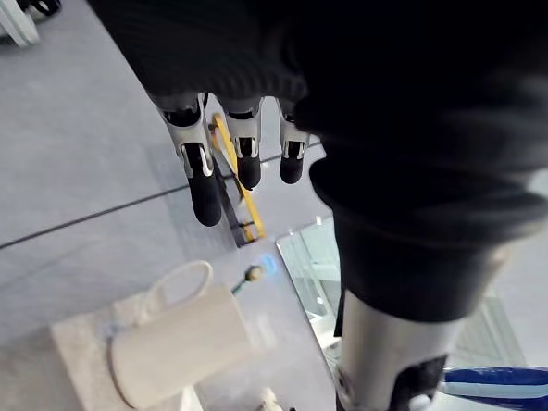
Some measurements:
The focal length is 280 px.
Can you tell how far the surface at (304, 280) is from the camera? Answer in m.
0.696
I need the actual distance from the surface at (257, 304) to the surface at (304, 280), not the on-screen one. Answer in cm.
13.0
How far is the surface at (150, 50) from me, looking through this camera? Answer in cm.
6.8
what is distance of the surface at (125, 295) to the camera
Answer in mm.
589
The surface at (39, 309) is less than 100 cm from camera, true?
Yes
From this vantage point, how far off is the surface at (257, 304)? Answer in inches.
26.0
